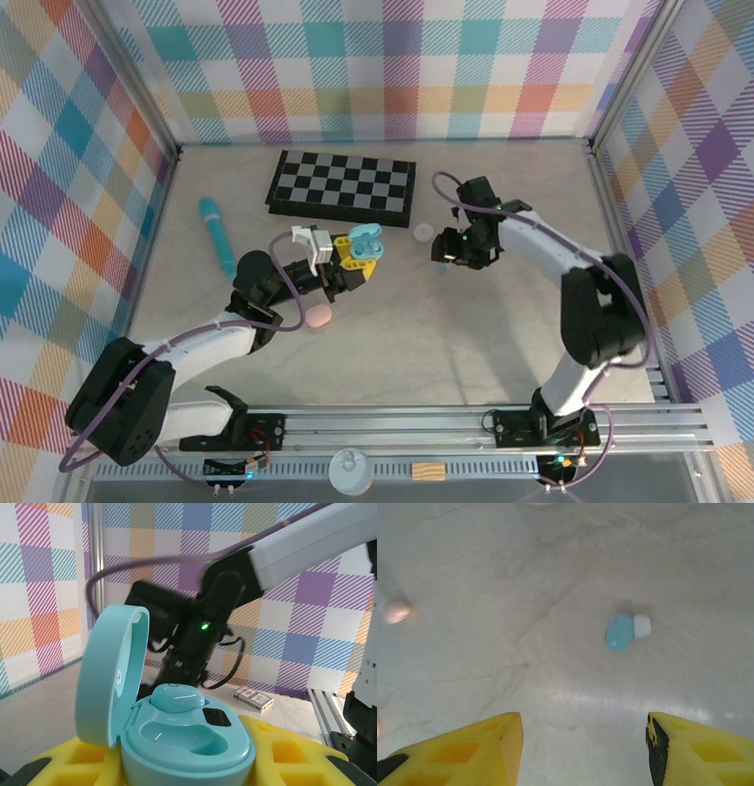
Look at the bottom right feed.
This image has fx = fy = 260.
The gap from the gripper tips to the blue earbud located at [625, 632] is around 6.1 centimeters.
